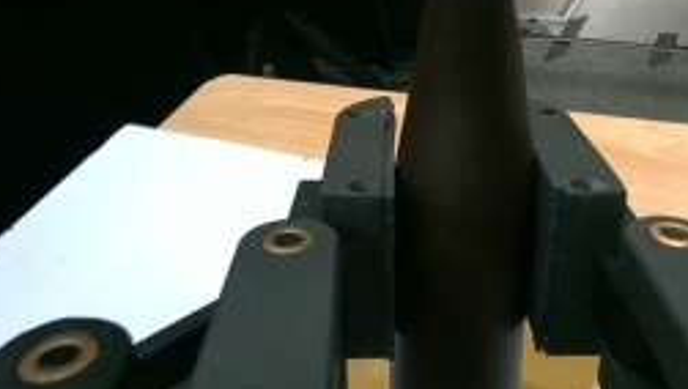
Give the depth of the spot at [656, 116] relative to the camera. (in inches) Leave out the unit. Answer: 50
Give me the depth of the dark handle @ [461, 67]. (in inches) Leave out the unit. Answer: 3
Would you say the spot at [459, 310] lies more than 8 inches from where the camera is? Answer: No.
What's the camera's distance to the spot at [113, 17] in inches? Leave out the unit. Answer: 45
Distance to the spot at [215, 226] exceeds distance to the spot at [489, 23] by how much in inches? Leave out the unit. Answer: 13
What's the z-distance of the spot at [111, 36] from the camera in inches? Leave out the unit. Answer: 45
